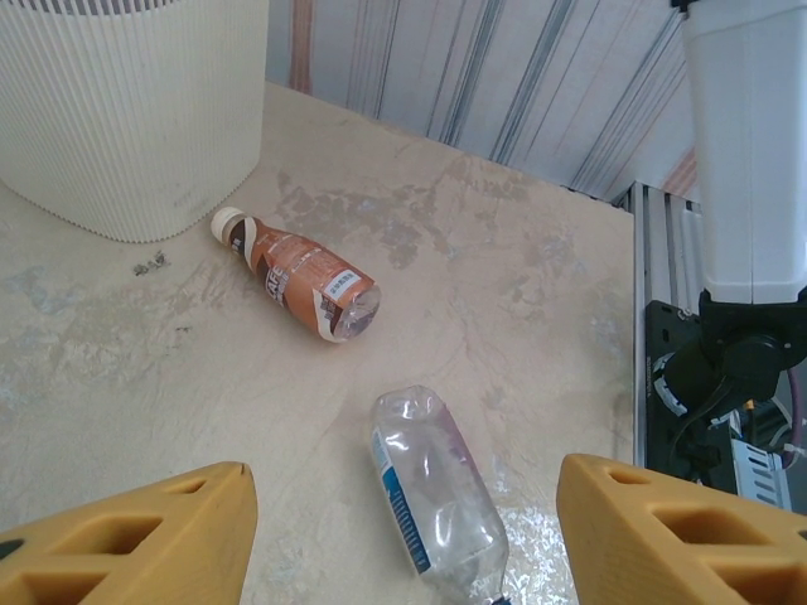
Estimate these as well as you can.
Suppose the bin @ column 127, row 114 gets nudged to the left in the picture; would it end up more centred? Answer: no
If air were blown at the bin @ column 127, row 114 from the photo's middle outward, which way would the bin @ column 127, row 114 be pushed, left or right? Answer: left
